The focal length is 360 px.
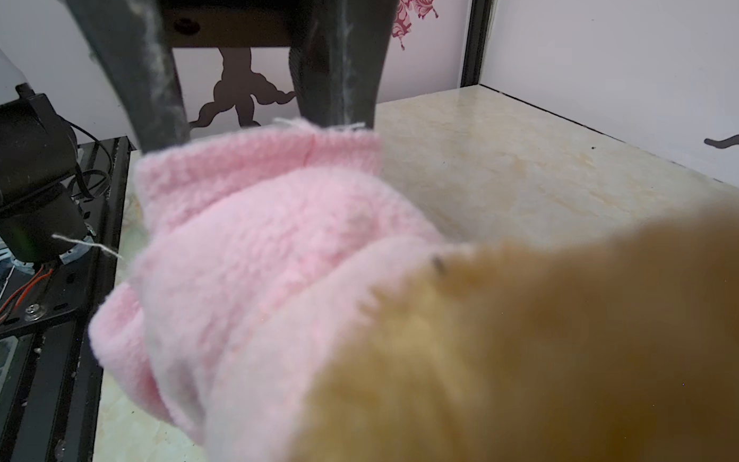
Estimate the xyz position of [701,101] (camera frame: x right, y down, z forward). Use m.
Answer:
(0.455, -0.166, 0.514)

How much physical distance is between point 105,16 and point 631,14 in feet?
2.367

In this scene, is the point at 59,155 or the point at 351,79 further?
the point at 59,155

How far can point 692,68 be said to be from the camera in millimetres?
515

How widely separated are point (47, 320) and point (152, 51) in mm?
333

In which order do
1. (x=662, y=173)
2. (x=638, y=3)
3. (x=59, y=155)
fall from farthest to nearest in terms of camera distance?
(x=638, y=3), (x=662, y=173), (x=59, y=155)

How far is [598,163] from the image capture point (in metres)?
0.518

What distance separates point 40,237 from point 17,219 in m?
0.022

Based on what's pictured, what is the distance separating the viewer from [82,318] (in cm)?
29.9

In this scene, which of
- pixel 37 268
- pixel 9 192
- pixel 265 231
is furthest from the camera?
pixel 37 268

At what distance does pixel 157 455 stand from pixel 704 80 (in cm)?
72.9

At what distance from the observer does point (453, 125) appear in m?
0.631

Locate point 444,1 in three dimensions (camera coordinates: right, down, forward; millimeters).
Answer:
(151, -443, 745)

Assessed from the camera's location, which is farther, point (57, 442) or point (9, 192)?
point (9, 192)

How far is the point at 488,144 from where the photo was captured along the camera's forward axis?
0.570 m

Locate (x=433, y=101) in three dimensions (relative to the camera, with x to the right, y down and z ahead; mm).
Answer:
(125, -243, 722)

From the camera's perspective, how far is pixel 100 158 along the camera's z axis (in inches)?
20.99

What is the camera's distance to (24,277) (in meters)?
0.318

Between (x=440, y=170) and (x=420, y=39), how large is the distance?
1.293ft

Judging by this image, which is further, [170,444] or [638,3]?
[638,3]

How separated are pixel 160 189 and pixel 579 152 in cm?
60.4

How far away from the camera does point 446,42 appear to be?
794mm

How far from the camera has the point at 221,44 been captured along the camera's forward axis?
11.5cm
